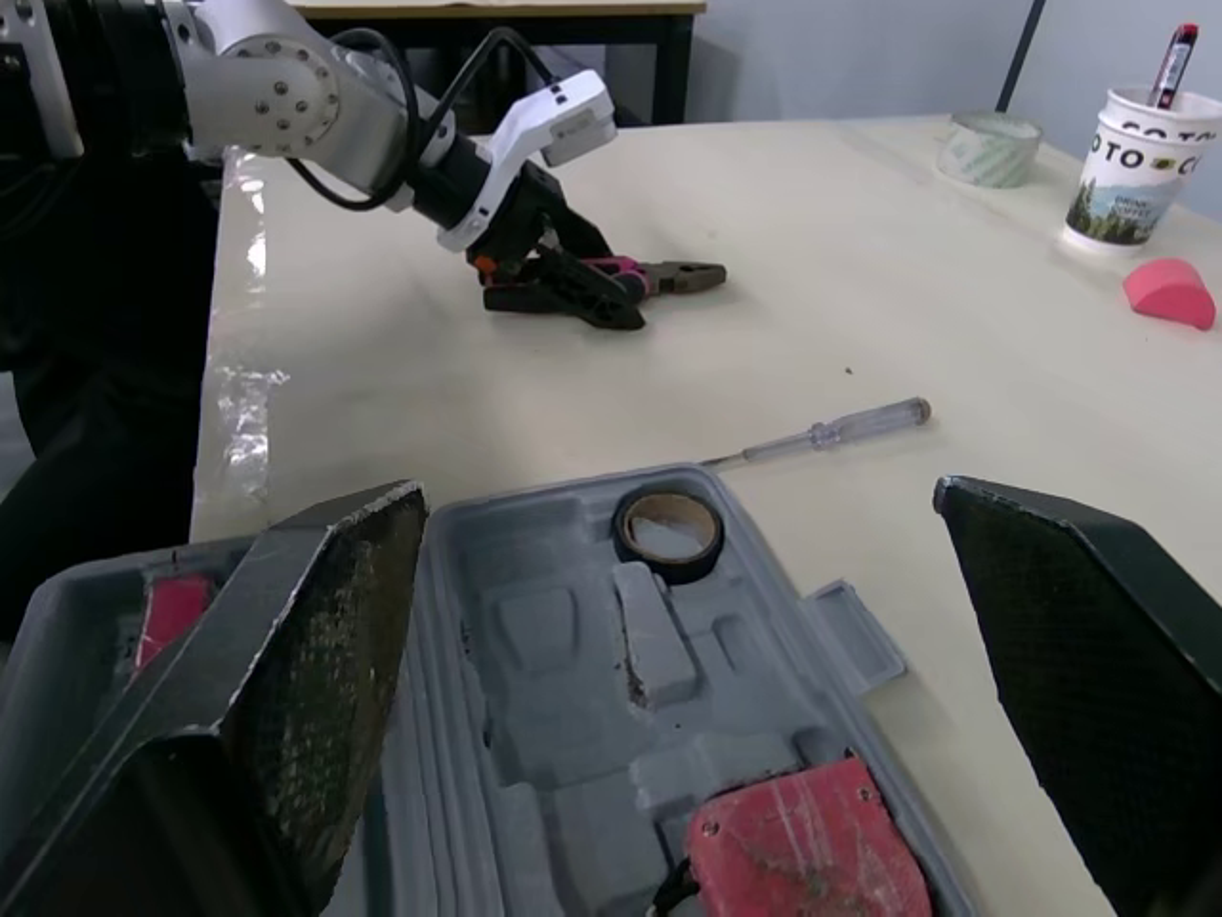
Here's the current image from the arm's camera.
To pick up the black tape roll, how wide is it across?
4.4 cm
What's the distance to the black tape roll from the camera position?
29.8 cm
